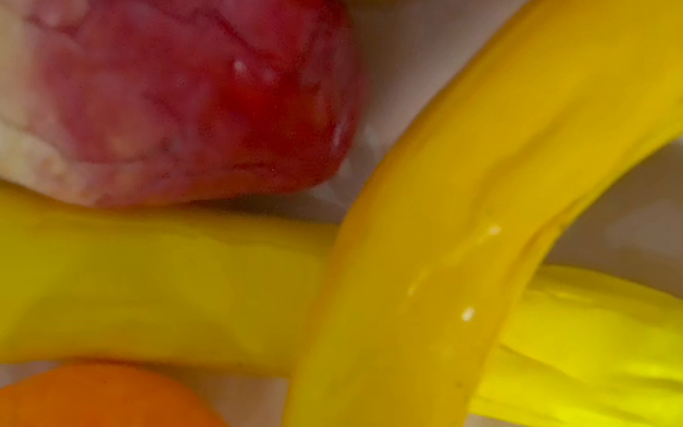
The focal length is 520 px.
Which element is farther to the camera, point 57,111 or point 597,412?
point 597,412

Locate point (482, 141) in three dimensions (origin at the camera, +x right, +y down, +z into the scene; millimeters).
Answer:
(19, -9, 73)

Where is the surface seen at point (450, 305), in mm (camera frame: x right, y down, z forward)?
(15, 12, 73)

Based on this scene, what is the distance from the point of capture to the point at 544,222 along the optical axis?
75 mm

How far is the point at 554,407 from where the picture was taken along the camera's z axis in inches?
4.55

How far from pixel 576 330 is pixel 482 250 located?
53mm

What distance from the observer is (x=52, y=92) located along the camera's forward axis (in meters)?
0.077

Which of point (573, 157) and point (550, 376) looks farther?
point (550, 376)

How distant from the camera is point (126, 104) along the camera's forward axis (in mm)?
79

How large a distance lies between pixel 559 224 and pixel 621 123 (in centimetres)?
1.5

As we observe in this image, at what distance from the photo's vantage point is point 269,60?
3.36 inches

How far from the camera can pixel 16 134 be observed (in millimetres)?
80

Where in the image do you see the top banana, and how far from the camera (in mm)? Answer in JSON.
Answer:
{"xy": [504, 188], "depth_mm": 73}

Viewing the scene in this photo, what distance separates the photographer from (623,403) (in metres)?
0.113

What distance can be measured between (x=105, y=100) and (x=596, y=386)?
0.109 meters

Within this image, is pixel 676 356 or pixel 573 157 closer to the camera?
pixel 573 157

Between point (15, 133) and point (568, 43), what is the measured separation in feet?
0.263

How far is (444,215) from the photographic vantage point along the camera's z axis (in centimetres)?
7.3
